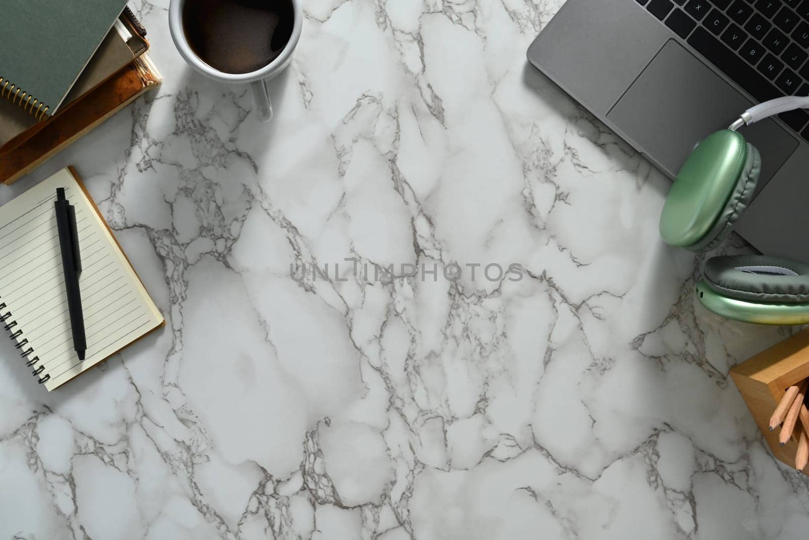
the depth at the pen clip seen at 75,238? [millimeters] 634 millimetres
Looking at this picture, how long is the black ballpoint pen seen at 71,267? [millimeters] 142 millimetres
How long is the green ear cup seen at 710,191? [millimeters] 96 millimetres
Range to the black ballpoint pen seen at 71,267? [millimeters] 629 millimetres
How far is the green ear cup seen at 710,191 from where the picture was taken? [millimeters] 577 millimetres
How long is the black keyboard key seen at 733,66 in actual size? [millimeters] 86 millimetres
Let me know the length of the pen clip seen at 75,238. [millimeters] 56 millimetres
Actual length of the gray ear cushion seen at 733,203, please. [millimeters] 84 millimetres
